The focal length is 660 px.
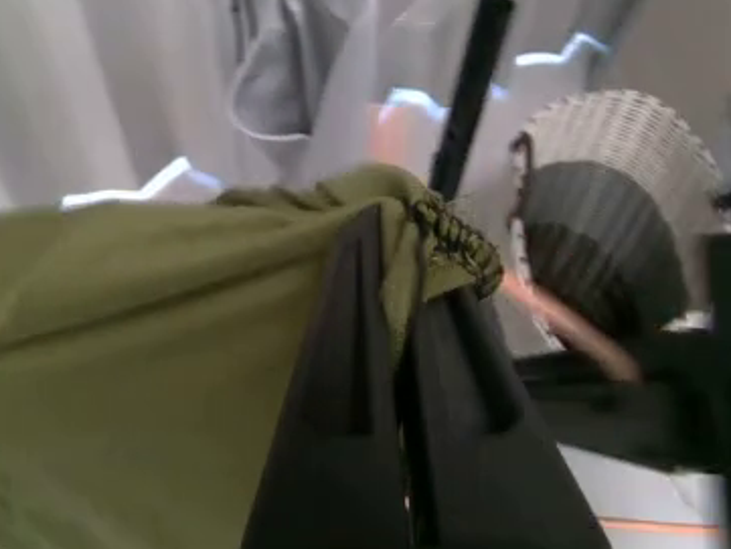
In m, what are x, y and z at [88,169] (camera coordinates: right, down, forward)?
(-0.579, -0.219, 1.329)

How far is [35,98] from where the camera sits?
44.93 inches

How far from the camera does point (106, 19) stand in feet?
3.520

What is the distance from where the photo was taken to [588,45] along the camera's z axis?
74.83 inches

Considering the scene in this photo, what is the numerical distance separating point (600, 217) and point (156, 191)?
913 mm

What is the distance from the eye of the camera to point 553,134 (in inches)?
42.80

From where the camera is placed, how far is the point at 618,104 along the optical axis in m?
1.093

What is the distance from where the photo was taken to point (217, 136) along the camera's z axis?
1.397 m

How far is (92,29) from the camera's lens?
1.077 m

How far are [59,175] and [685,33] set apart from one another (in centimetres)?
150.0

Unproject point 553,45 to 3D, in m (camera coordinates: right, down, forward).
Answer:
(0.532, -0.651, 1.875)

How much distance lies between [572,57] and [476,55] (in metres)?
1.294

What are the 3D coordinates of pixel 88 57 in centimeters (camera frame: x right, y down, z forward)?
(-49.0, -38.3, 111.6)

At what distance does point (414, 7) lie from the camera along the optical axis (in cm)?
147.2

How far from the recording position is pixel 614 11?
1815mm
